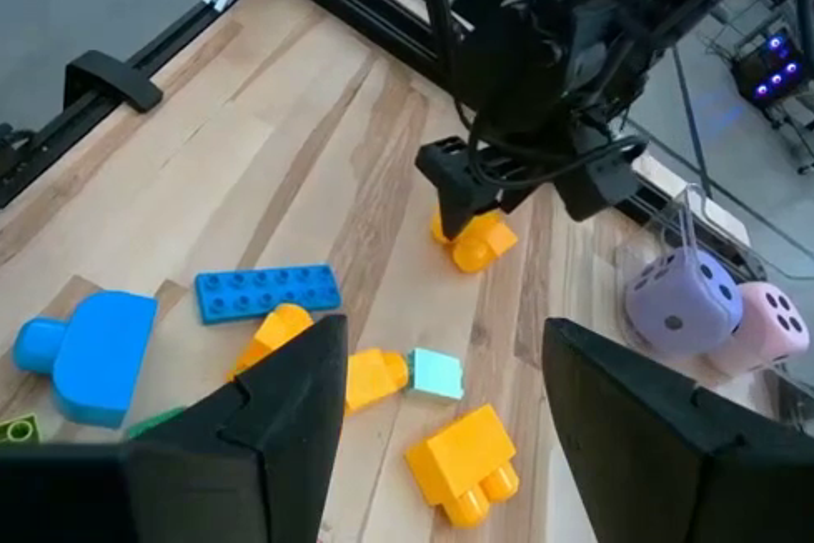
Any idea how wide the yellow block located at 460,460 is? approximately 6.9 centimeters
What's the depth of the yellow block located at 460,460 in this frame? approximately 34.2 centimeters
